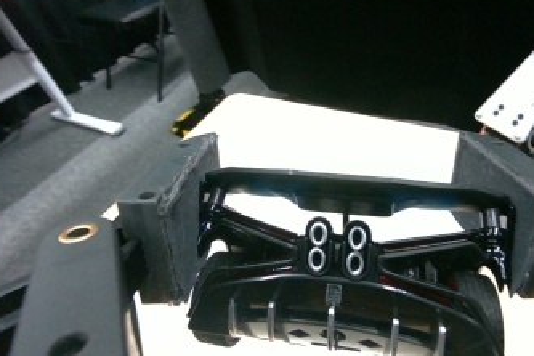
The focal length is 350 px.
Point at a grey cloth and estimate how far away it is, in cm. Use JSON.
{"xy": [217, 68], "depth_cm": 150.7}
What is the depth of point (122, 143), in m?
1.682
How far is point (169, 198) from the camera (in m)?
0.076
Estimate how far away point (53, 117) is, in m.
1.870
